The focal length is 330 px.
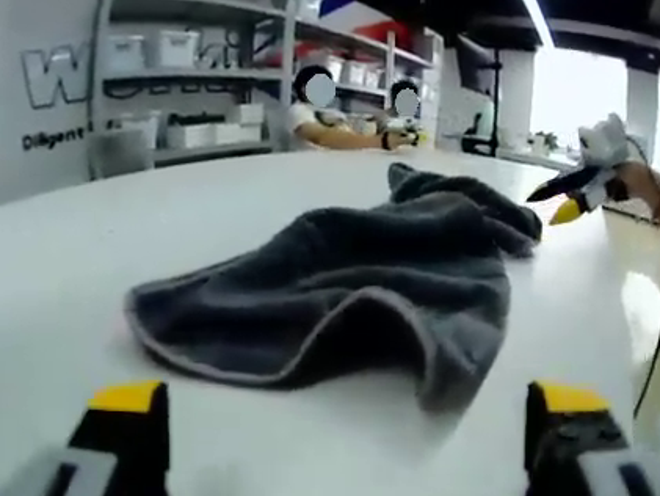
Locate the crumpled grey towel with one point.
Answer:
(339, 289)

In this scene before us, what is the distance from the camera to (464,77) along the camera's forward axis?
67.20 inches

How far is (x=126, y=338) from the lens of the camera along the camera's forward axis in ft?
0.680

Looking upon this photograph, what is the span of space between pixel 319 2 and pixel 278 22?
440 millimetres

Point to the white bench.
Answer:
[25, 299]

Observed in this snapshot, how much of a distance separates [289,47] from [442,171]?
202.3 cm

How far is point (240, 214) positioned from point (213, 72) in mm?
1985

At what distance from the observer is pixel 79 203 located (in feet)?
1.877

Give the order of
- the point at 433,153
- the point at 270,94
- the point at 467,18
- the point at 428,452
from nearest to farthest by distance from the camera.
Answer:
the point at 428,452 < the point at 433,153 < the point at 270,94 < the point at 467,18

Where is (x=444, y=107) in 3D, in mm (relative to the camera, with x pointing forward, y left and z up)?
(5457, -2089, 2612)

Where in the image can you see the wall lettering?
(57, 77)

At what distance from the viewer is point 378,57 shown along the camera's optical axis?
390.2 cm

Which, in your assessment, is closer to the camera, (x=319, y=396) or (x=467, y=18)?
(x=319, y=396)

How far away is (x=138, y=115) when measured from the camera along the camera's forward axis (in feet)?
5.912

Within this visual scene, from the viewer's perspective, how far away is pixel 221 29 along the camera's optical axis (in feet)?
7.863

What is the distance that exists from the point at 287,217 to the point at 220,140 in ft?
6.647

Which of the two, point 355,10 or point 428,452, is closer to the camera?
point 428,452

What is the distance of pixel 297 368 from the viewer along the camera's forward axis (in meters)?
0.190

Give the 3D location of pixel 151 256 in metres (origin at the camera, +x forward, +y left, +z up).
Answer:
(0.341, 0.208, -0.011)

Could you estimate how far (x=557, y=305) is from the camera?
25.1 centimetres
